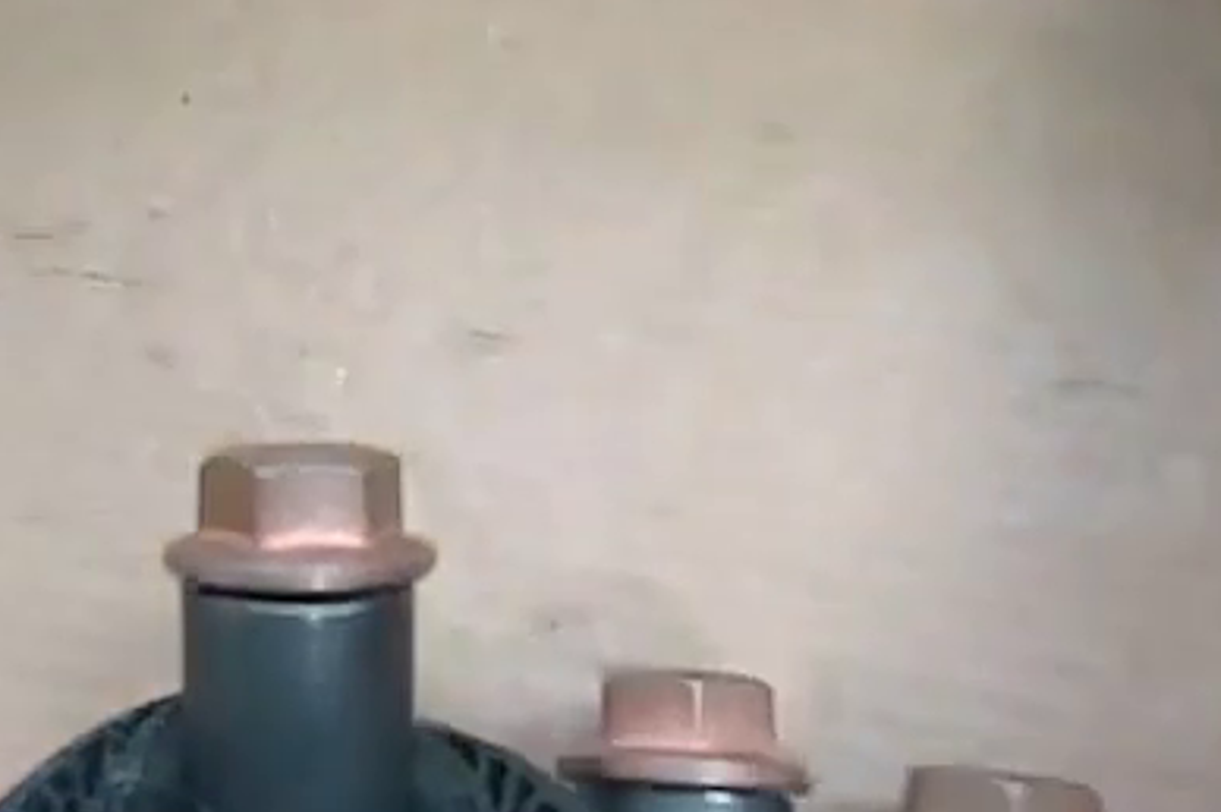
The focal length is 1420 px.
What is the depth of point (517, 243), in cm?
16.3
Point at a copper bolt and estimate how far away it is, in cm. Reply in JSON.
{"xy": [300, 520], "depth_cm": 10.9}
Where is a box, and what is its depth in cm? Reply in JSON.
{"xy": [844, 180], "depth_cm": 15.8}
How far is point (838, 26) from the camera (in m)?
0.164
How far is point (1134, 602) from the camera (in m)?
0.140
